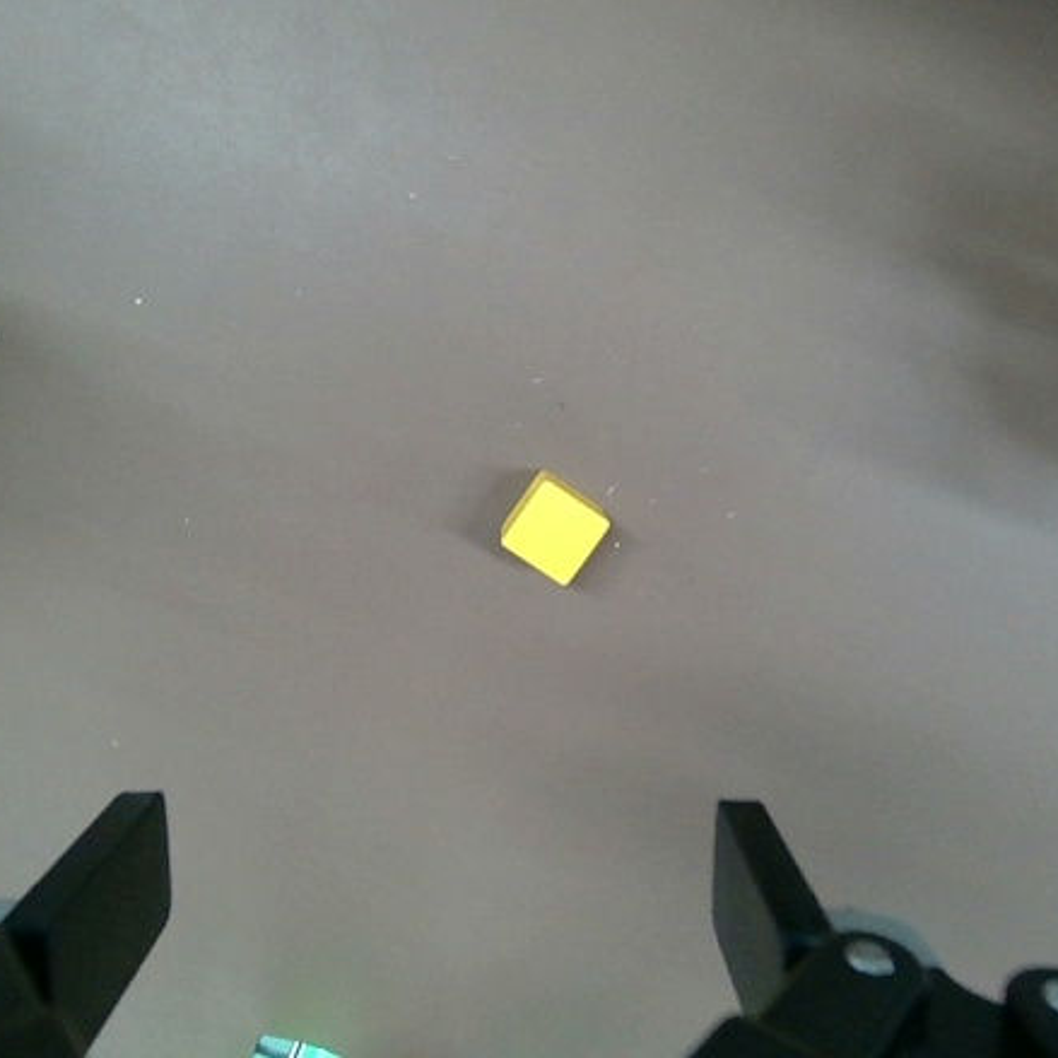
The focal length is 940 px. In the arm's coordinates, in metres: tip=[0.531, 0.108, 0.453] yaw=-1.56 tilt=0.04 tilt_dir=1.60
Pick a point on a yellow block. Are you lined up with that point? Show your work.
Yellow block: at (557, 526)
Where the gripper would land: (514, 492)
Gap right in the image: about 0.029 m
Gap up in the image: about -0.015 m
Image right, in the arm's axes = (cos(yaw), sin(yaw)) = (cos(-1.56), sin(-1.56)) = (0.011, -1.000)
Image up, in the arm's axes = (-sin(yaw), cos(yaw)) = (1.000, 0.011)
Move = gap right * image right + gap up * image up = 0.029 * (0.011, -1.000) + (-0.015) * (1.000, 0.011) = (-0.015, -0.029) m
Goal = tip + move = (0.531, 0.108) + (-0.015, -0.029) = (0.516, 0.079) m
Distance to move = sqrt((-0.015)^2 + (-0.029)^2) = 0.033 m
Lined up (within 0.02 m)? 0.033 >= 0.02, so no
